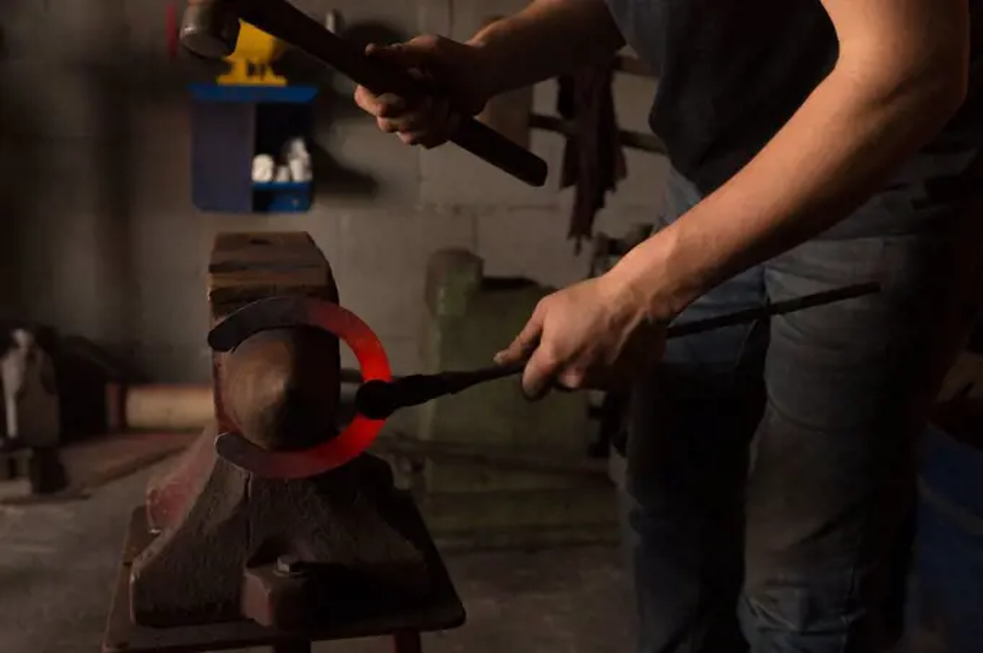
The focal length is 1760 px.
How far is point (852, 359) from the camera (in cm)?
139.3
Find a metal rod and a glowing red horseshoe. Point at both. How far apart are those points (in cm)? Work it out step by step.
Metal rod: pixel (456, 383), depth ≈ 133.0 cm
Glowing red horseshoe: pixel (320, 321), depth ≈ 136.5 cm
Difference in the image plane ≈ 11.6 cm
Depth difference = 136.5 − 133.0 = 3.5 cm
Straight-line distance = √(difference in the image plane² + depth difference²) = √(11.6² + 3.5²) = 12.1 cm
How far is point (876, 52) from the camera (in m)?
1.189
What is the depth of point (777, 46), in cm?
137.4
